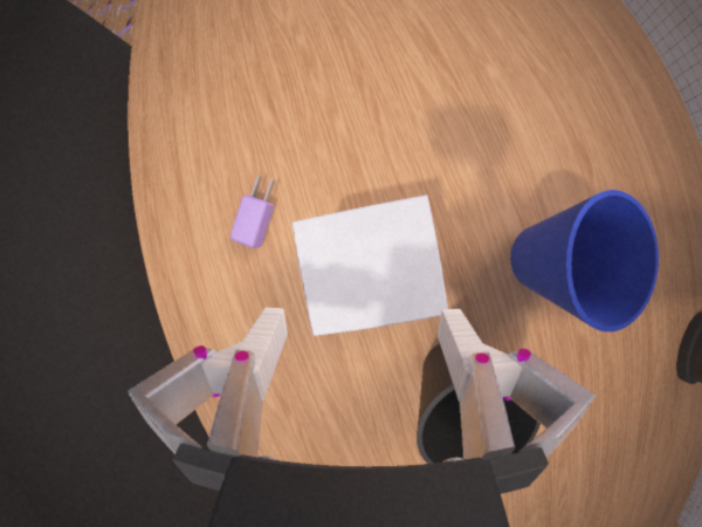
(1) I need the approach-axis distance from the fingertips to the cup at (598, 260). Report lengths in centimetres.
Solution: ~5.5 cm.
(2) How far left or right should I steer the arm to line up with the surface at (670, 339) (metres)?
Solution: 0.350 m to the right.
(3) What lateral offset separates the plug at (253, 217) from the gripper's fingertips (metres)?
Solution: 0.086 m to the left.
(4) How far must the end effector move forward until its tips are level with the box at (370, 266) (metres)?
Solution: ~0.040 m.
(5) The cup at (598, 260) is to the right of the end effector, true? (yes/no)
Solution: Yes.
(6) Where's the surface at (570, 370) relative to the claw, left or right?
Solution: Right.
